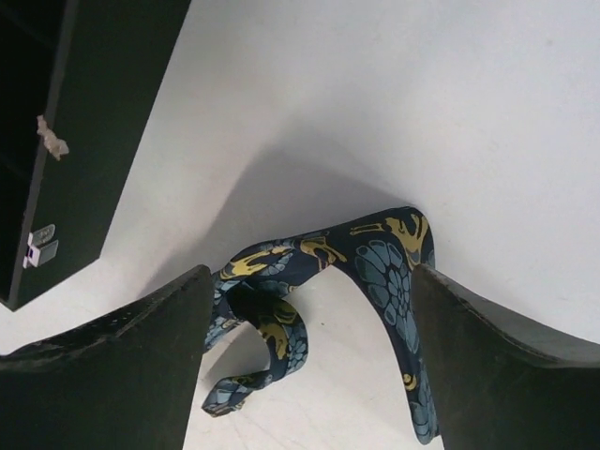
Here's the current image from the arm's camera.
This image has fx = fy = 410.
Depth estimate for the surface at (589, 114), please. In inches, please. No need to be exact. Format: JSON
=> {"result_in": 7}
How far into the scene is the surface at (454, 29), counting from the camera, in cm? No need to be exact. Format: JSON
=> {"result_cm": 19}
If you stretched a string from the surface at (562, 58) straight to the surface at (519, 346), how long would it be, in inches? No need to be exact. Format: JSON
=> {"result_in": 6}
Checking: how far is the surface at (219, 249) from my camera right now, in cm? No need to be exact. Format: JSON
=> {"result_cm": 29}
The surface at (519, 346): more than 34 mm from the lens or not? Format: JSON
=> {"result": true}
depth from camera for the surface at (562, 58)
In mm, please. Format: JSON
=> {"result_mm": 176}
